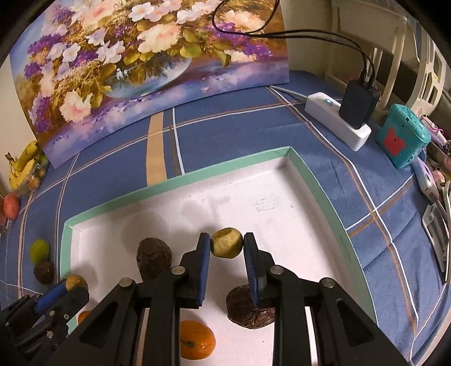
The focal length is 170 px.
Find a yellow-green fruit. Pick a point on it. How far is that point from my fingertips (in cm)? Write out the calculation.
Where the fingertips would meet: at (226, 240), depth ≈ 12.9 cm
Yellow-green fruit: at (226, 239), depth ≈ 12.1 cm
Ahead = object depth − fingertip depth = 12.1 − 12.9 = -0.8 cm
Right of the fingertips ≈ 0.0 cm
Down from the fingertips ≈ -0.3 cm
Straight-line distance = √(ahead² + right² + down²) = √((-0.8)² + 0.0² + (-0.3)²) = 0.9 cm
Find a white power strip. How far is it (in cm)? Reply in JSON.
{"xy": [336, 123], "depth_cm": 20.3}
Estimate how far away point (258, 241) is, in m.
0.15
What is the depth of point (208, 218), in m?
0.17
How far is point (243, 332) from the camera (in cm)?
10.9
